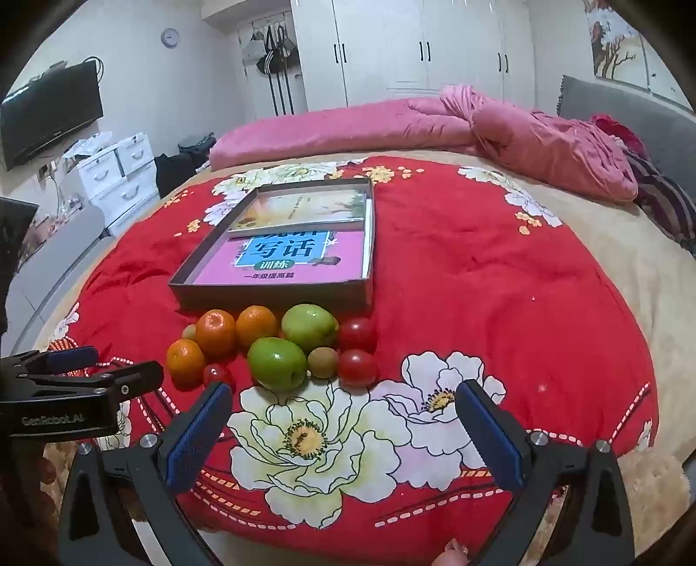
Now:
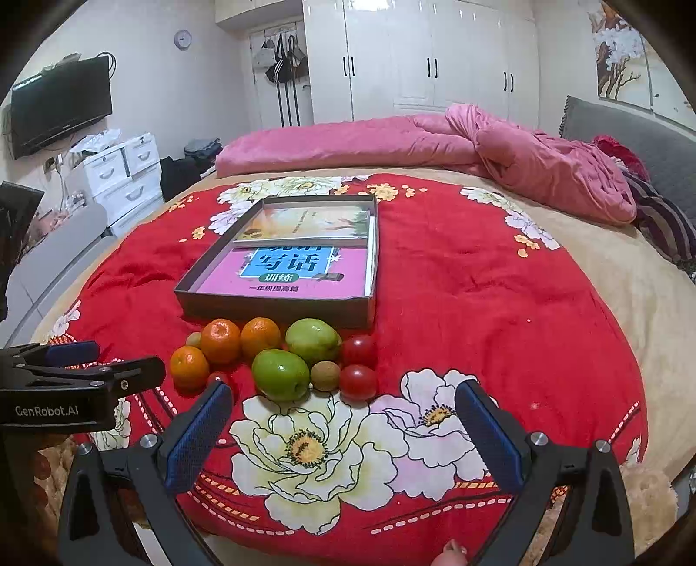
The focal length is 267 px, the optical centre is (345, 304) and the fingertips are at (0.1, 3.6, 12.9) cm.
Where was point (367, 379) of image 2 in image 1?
[366, 364]
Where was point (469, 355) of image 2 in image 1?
[471, 336]
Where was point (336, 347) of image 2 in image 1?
[333, 332]
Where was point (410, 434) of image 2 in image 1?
[412, 421]
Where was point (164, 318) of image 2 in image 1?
[161, 314]
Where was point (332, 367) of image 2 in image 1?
[330, 353]
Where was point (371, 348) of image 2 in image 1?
[369, 331]
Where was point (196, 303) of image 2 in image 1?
[191, 296]
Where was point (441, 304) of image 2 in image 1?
[441, 285]
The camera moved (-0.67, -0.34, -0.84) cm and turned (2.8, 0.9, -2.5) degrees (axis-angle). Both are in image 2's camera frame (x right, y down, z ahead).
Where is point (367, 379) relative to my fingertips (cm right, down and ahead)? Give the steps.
Same point in image 1: (366, 364)
Lens distortion: small
Corrected for the turn = (366, 364) rotated by (-2.8, -0.9, 2.5) degrees = (359, 379)
Disparity in x = 359 − 367 = -8 px, too small to triangulate
Depth by eye ≈ 19.8 cm
Right of the camera ≈ 1.7 cm
Down from the camera ≈ 5.7 cm
Offset = (right, down, depth) − fingertips = (1.7, 5.7, 19.8) − (0.1, 3.6, 12.9) = (1.6, 2.1, 6.9) cm
Would closing now pinch that exact spot? no
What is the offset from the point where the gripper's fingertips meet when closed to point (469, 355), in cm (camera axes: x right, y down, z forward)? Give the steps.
Same point in image 1: (471, 336)
Lens distortion: small
Corrected for the turn = (471, 336) rotated by (-2.8, -0.9, 2.5) degrees = (465, 354)
Disparity in x = 465 − 469 = -4 px, too small to triangulate
Depth by eye ≈ 21.3 cm
Right of the camera ≈ 10.8 cm
Down from the camera ≈ 4.5 cm
Offset = (right, down, depth) − fingertips = (10.8, 4.5, 21.3) − (0.1, 3.6, 12.9) = (10.7, 0.9, 8.4) cm
Would closing now pinch that exact spot? no
